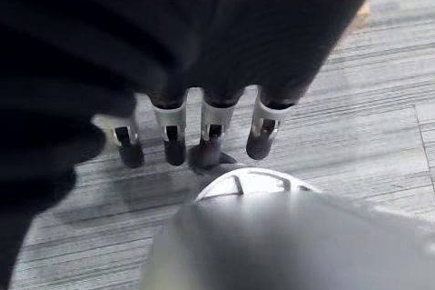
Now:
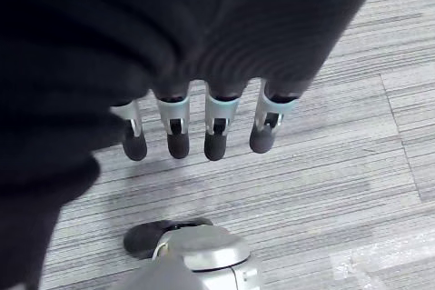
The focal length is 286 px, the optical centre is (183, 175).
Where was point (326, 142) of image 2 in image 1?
[354, 176]
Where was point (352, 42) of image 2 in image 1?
[387, 69]
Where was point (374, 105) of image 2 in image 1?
[406, 138]
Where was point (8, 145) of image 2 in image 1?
on the gripper
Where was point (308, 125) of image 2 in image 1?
[337, 159]
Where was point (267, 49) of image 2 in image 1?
on the gripper
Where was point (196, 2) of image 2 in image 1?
on the gripper
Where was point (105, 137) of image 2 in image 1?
on the gripper
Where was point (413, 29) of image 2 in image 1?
out of view
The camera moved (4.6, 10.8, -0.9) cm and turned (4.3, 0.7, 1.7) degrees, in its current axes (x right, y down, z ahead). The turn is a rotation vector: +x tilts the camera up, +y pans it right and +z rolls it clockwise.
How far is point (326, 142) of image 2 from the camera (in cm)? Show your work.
In image 1: (354, 176)
Lens distortion: small
Without the rotation = (354, 176) rotated by (-4.3, -0.7, -1.7) degrees = (350, 192)
Disparity in y = 192 - 142 = 50 px
Pixels from centre = 192 - 175 = 17 px
Depth = (focal length × move down - pixels from centre × move ahead) / disparity = (286 × 10.8 - 17 × (-0.9)) / 50 = (3088.8 - (-15.3)) / 50 = 3104.1 / 50 = 62.1 cm
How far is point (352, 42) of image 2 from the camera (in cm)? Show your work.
In image 1: (387, 69)
Lens distortion: small
Without the rotation = (387, 69) rotated by (-4.3, -0.7, -1.7) degrees = (374, 88)
Disparity in y = 88 - 42 = 46 px
Pixels from centre = 88 - 175 = -87 px
Depth = (focal length × move down - pixels from centre × move ahead) / disparity = (286 × 10.8 - (-87) × (-0.9)) / 46 = (3088.8 - 78.3) / 46 = 3010.5 / 46 = 65.4 cm
